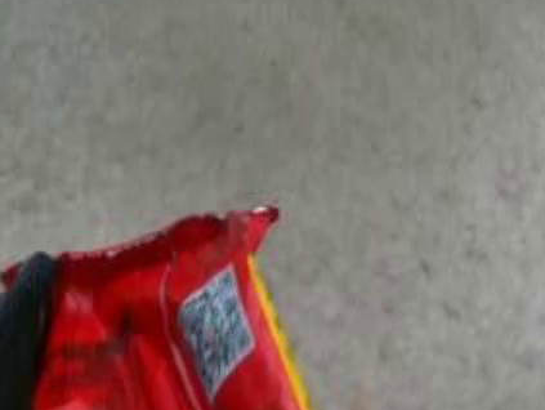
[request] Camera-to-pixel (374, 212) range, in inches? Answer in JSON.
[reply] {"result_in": 6.3}
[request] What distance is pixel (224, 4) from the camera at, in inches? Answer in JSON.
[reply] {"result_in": 7.2}
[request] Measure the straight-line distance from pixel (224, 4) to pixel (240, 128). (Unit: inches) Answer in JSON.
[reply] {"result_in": 1.3}
